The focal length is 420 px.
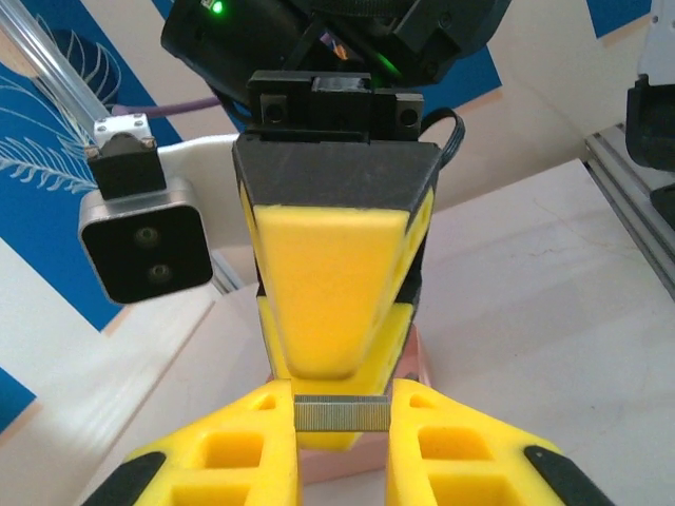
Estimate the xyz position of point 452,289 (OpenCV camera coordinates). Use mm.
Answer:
(134, 43, 483)

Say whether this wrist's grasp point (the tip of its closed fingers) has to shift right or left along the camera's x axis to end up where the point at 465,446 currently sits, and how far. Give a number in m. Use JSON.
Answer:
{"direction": "right", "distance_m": 0.020}

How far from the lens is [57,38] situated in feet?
2.38

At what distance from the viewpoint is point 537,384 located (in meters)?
0.33

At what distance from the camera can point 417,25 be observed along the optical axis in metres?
0.19

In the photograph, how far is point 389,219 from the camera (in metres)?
0.09

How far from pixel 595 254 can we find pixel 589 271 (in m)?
0.03

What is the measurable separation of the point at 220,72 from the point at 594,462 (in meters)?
0.32

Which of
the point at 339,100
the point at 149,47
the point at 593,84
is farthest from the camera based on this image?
the point at 149,47

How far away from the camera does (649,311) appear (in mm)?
325

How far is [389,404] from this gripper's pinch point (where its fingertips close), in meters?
0.02

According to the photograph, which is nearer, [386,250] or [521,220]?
[386,250]

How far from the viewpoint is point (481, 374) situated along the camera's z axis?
36.3 centimetres

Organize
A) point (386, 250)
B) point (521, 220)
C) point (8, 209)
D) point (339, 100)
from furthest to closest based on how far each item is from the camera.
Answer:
point (8, 209)
point (521, 220)
point (339, 100)
point (386, 250)

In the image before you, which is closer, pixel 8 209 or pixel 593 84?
pixel 593 84

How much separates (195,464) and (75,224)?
2.524 feet

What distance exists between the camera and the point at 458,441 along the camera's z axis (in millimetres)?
71

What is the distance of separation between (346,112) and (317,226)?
2.32 inches

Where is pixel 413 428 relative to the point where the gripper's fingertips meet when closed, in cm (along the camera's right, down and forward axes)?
(1.1, -0.5, -2.3)

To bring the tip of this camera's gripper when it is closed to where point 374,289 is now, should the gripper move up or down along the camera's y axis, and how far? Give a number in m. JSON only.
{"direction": "up", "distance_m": 0.027}

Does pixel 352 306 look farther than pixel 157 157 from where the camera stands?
No

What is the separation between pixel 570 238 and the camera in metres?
0.45

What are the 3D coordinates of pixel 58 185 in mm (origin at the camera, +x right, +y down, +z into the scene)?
(-474, -114, 696)

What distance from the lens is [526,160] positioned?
2.145 feet

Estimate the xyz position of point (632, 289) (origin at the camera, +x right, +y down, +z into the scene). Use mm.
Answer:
(251, 32, 351)

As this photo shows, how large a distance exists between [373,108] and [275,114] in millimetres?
34

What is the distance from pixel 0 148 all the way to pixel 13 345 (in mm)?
309
